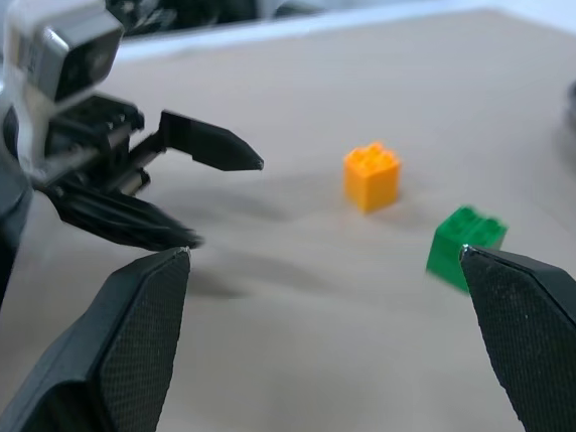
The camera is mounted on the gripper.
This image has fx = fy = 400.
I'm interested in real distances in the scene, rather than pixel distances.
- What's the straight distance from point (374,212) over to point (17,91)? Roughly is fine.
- 232 mm
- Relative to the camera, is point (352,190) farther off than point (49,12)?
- Yes
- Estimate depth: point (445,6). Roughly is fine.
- 805 mm
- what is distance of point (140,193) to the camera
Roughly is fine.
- 326 mm
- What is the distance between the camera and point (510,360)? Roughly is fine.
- 79 mm
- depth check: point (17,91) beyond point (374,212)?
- No
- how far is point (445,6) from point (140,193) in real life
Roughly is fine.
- 770 mm
